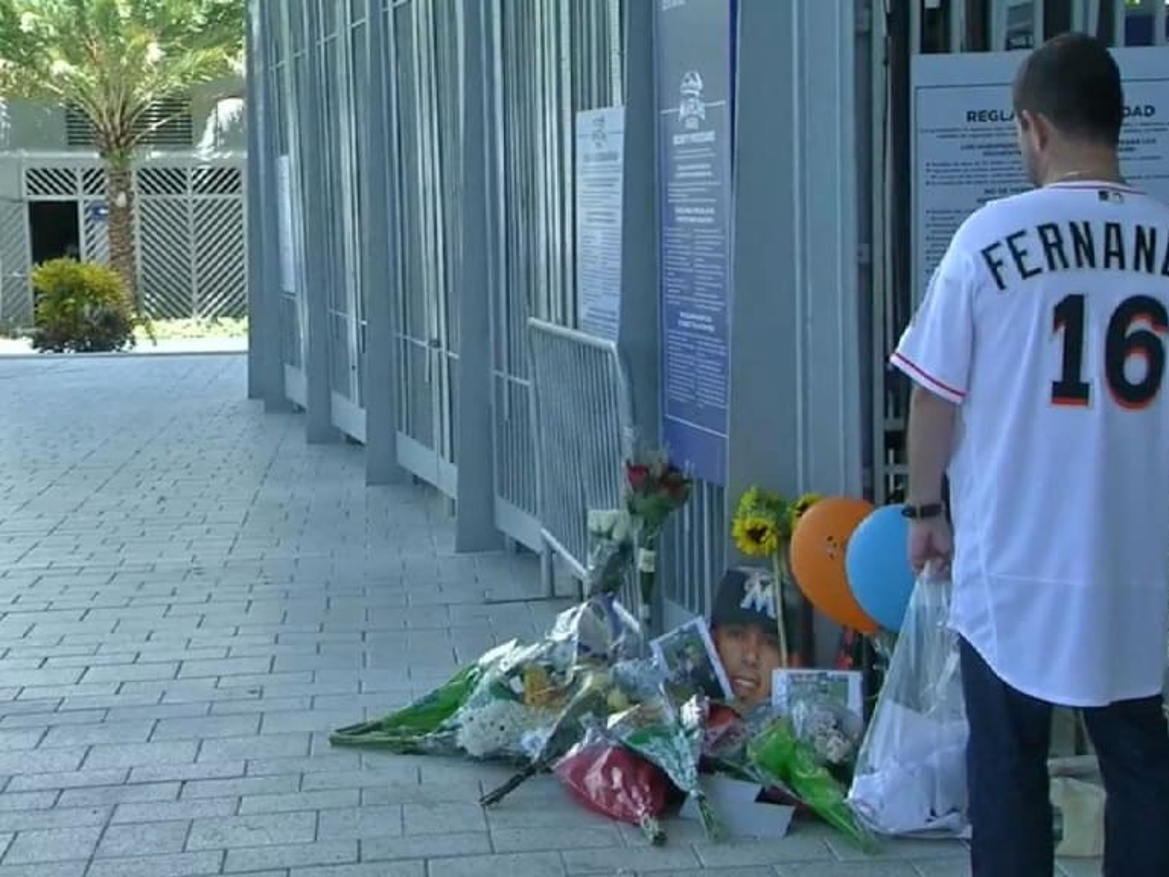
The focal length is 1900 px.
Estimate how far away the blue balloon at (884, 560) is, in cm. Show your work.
Edges: (879, 507), (896, 633)
Physical size ≈ 33.0 cm
Apparent size = √((896 - 879)² + (633 - 507)²) = 127 px
Distance = focal length · physical size / apparent size = 1900 · 33.0 / 127 = 493.7 cm
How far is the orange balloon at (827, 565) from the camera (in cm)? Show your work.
Edges: (840, 496), (845, 629)
Physical size ≈ 36.6 cm
Apparent size = √((845 - 840)² + (629 - 496)²) = 133 px
Distance = focal length · physical size / apparent size = 1900 · 36.6 / 133 = 522.9 cm
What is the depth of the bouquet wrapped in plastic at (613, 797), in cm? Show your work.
Edges: (554, 770), (665, 830)
Physical size ≈ 34.7 cm
Apparent size = √((665 - 554)² + (830 - 770)²) = 126 px
Distance = focal length · physical size / apparent size = 1900 · 34.7 / 126 = 523.3 cm
